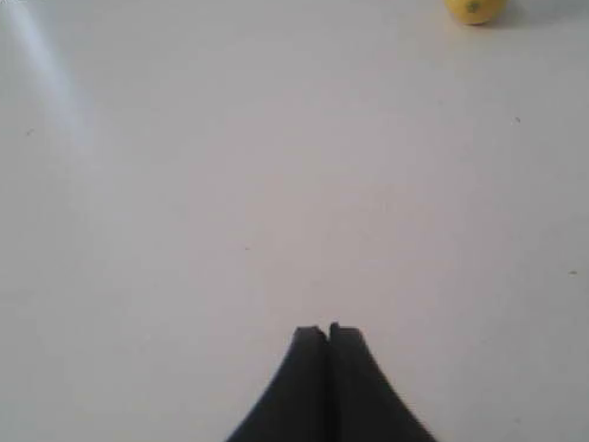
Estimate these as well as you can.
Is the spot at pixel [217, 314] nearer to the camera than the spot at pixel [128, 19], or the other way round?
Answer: The spot at pixel [217, 314]
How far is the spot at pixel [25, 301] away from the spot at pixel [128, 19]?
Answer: 16.0 inches
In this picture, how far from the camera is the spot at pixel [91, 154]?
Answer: 17.0 inches
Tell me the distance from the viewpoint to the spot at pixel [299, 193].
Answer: 14.4 inches
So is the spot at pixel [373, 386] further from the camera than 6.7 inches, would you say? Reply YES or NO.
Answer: NO
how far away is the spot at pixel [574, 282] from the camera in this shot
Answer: 11.2 inches
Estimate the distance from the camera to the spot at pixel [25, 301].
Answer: 12.8 inches
